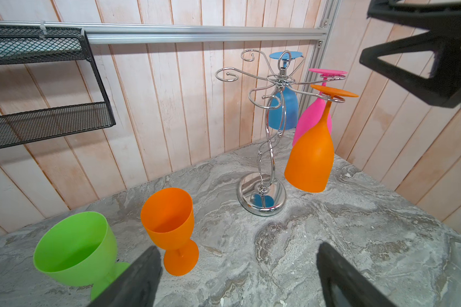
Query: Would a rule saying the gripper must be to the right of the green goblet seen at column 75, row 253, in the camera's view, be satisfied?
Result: Yes
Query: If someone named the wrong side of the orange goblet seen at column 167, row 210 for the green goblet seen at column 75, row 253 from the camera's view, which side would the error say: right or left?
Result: Right
